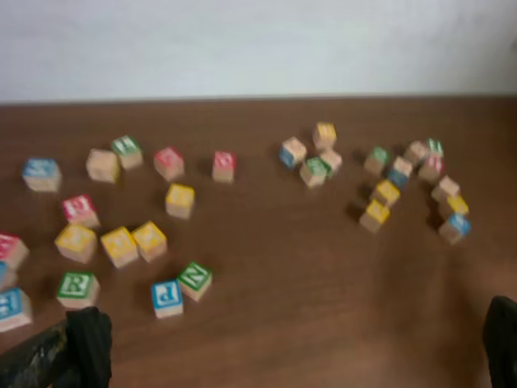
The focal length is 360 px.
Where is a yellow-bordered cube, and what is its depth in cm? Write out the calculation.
Pixel: (74, 237)
Endpoints: (62, 232), (87, 245)
Span in the image = sqrt((87 - 62)^2 + (245 - 232)^2) = 28 px
True span: about 3.4 cm
Depth = focal length * true span / span in the image = 360 * 3.4 / 28 = 43.7 cm
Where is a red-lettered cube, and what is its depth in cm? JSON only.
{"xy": [3, 247], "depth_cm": 39.2}
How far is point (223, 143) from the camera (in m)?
0.600
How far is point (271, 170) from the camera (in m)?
0.588
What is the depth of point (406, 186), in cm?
64.0
